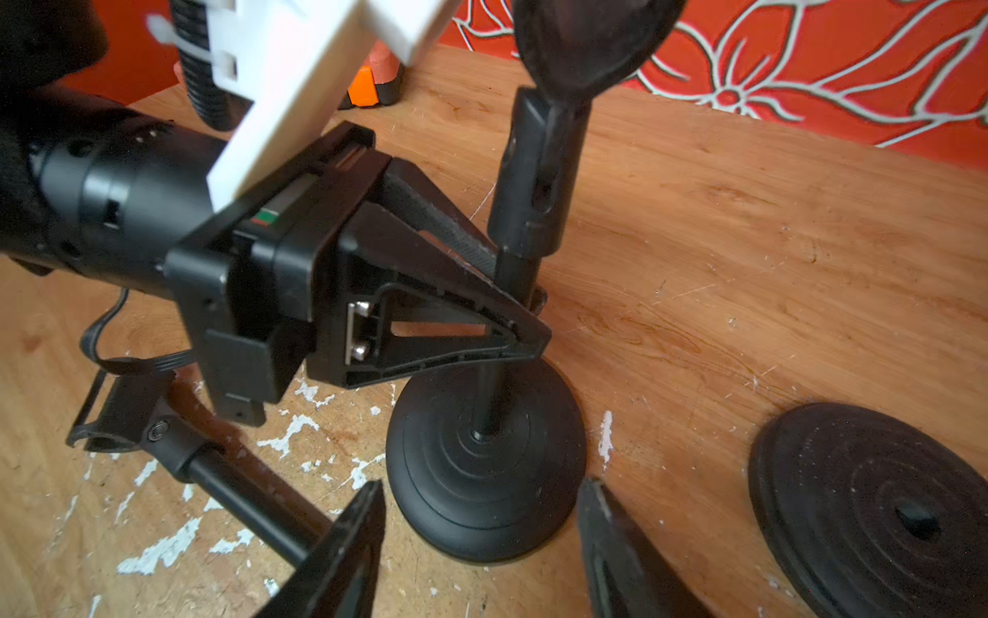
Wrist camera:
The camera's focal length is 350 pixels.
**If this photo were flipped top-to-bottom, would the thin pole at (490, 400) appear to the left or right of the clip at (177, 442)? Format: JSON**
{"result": "right"}

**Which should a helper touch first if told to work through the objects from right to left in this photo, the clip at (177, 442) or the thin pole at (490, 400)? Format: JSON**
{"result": "the thin pole"}

